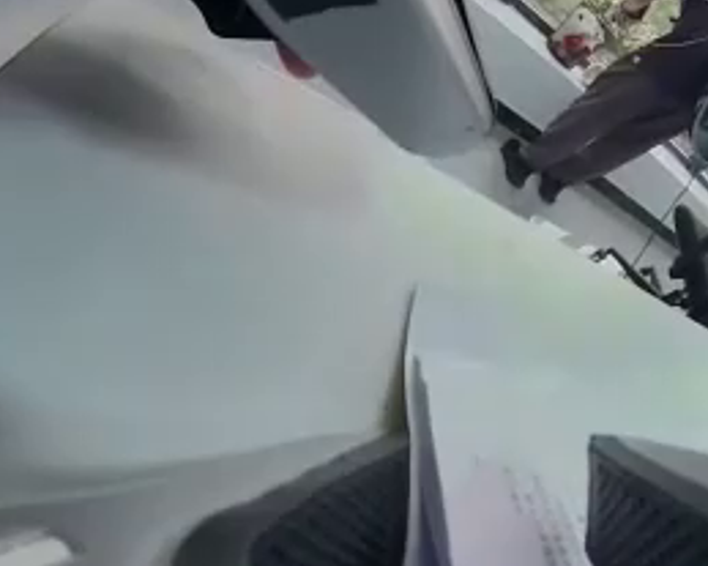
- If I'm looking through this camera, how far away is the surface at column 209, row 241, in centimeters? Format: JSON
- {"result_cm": 13.3}
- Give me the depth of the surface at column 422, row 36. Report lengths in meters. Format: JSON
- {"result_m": 0.077}
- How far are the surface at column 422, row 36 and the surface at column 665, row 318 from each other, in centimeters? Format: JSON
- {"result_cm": 25.9}
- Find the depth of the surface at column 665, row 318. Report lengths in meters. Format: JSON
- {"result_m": 0.226}
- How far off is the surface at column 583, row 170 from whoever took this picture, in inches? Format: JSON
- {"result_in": 59.1}
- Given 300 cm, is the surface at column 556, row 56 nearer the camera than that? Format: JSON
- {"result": true}
